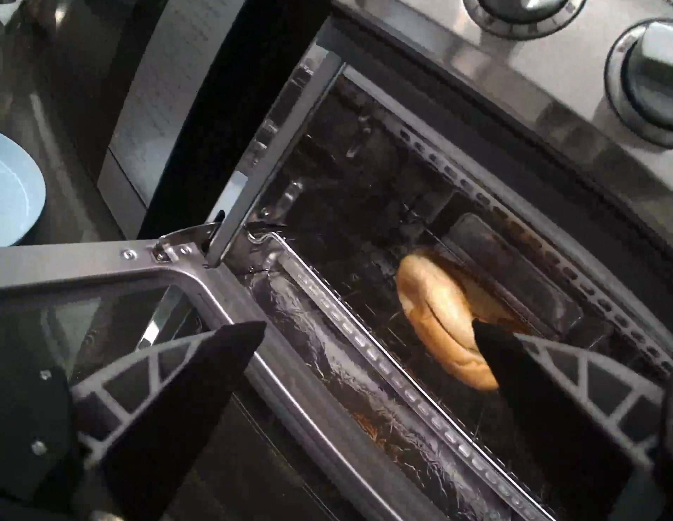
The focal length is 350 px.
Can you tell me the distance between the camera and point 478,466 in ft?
0.775

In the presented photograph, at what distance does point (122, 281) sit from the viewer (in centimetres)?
18.9

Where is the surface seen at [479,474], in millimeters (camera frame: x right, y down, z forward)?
(102, 159, 234)

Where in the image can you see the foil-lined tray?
(360, 398)

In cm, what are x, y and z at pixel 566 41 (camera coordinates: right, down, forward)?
(8.8, -8.5, 11.0)

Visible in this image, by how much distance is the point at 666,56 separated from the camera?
0.265ft

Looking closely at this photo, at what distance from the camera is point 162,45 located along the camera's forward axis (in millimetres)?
227

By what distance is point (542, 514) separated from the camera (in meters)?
0.214

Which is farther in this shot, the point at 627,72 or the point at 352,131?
the point at 352,131

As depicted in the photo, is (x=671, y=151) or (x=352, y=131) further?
(x=352, y=131)

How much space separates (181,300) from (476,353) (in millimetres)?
199

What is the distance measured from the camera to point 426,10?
0.446 ft

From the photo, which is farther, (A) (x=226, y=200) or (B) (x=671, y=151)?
(A) (x=226, y=200)

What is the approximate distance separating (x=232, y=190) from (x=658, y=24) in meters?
0.234

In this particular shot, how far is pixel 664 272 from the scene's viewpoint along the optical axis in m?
0.111

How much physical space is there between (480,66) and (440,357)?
6.01 inches

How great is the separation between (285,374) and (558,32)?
0.712 feet

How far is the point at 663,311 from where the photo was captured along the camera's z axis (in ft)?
0.372
